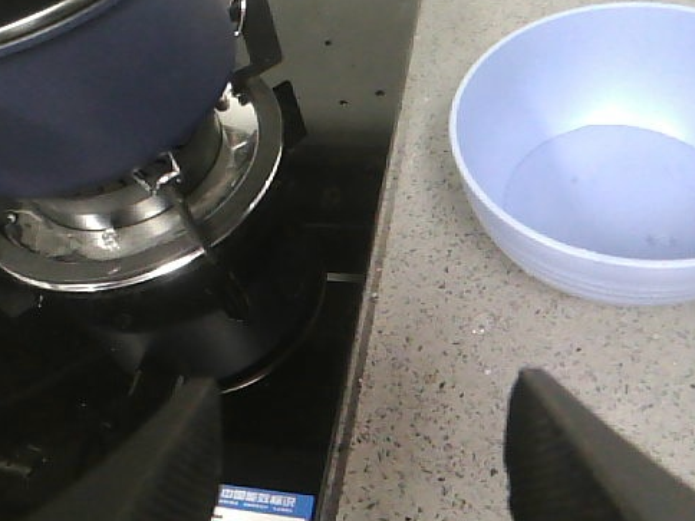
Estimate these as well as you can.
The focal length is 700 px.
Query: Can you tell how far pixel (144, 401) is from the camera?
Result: Pixel (144, 401) appears at a camera distance of 31.9 centimeters.
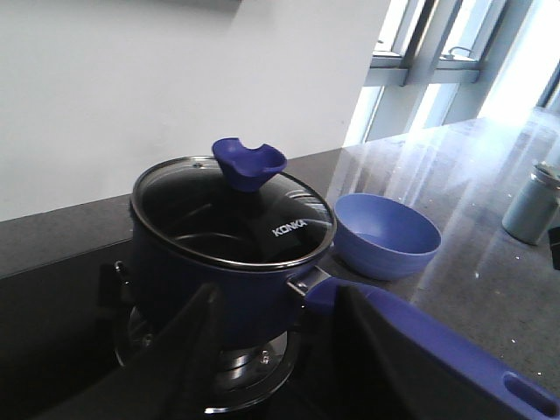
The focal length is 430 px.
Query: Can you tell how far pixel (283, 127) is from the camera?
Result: Pixel (283, 127) appears at a camera distance of 79.6 centimeters.
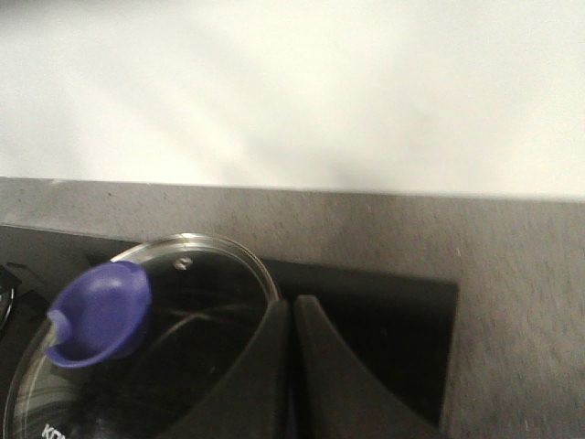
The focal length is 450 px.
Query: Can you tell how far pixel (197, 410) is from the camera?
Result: Pixel (197, 410) appears at a camera distance of 6.8 centimeters.
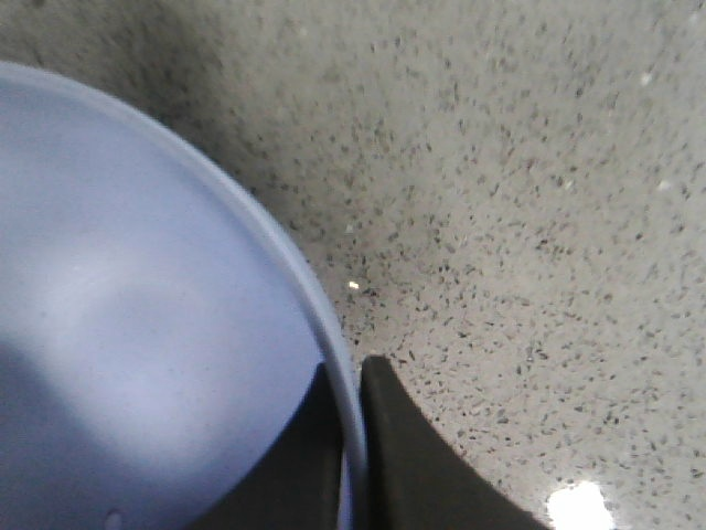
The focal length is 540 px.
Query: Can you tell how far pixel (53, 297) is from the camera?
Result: Pixel (53, 297) appears at a camera distance of 15.7 centimeters.
